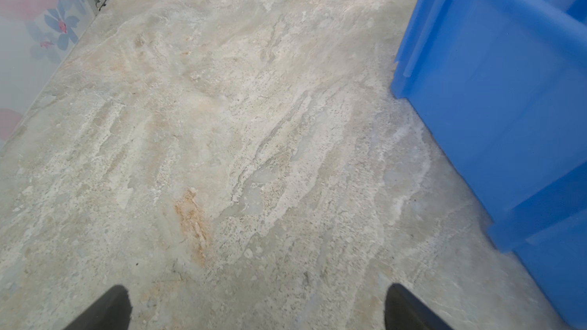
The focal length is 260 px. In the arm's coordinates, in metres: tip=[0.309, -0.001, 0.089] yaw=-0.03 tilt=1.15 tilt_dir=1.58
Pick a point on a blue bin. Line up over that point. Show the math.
Blue bin: pixel (519, 72)
Spot straight below the gripper: (266, 329)
Gap right in the image ~ 0.144 m
Gap up in the image ~ 0.097 m
Image right, in the arm's axes = (cos(yaw), sin(yaw)) = (cos(-0.03), sin(-0.03)) = (1.000, -0.030)
Image up, in the arm's axes = (-sin(yaw), cos(yaw)) = (0.030, 1.000)
Move = gap right * image right + gap up * image up = 0.144 * (1.000, -0.030) + 0.097 * (0.030, 1.000) = (0.147, 0.093) m
New position = tip + move = (0.309, -0.001) + (0.147, 0.093) = (0.456, 0.092) m
Length of the move = sqrt(0.147**2 + 0.093**2) = 0.174 m
Already lined up (within 0.02 m)? 0.174 >= 0.02, so no
